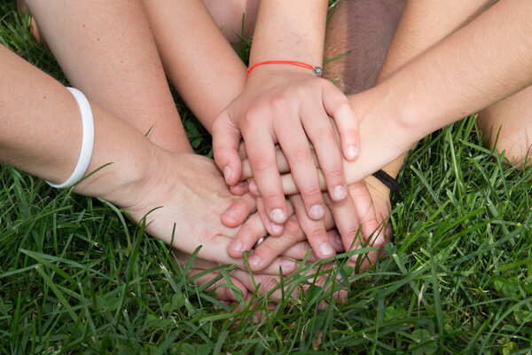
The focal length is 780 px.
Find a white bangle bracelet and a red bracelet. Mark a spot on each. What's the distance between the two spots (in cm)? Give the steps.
White bangle bracelet: at (84, 141), depth ≈ 50.8 cm
Red bracelet: at (291, 62), depth ≈ 63.3 cm
Difference in the image plane ≈ 15.5 cm
Depth difference = 63.3 − 50.8 = 12.5 cm
Straight-line distance = √(difference in the image plane² + depth difference²) = √(15.5² + 12.5²) = 19.9 cm
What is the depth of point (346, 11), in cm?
73.8
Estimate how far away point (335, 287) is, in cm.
51.4
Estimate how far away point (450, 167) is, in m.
0.605
